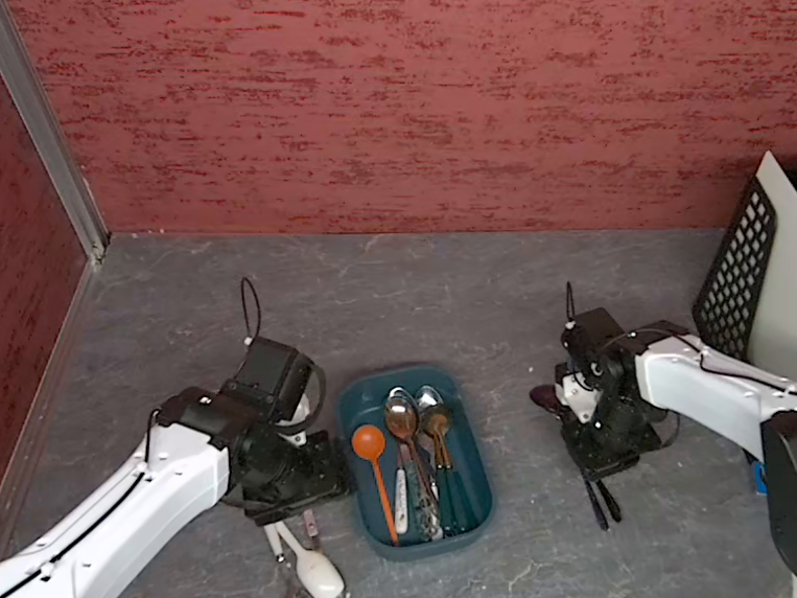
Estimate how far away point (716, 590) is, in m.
0.88
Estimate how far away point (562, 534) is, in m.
0.92
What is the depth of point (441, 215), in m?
1.23
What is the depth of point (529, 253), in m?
1.22
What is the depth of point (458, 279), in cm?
117.7
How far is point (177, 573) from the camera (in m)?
0.89
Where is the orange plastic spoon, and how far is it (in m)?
(370, 443), 0.982 m
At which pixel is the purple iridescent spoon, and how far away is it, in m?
(552, 395), 0.968 m
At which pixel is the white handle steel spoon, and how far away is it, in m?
(402, 415), 0.990 m
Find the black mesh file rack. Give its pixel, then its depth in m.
(721, 307), 1.043 m
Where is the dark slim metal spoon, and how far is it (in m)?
(593, 497), 0.952 m
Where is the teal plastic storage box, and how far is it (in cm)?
(362, 395), 96.5 cm
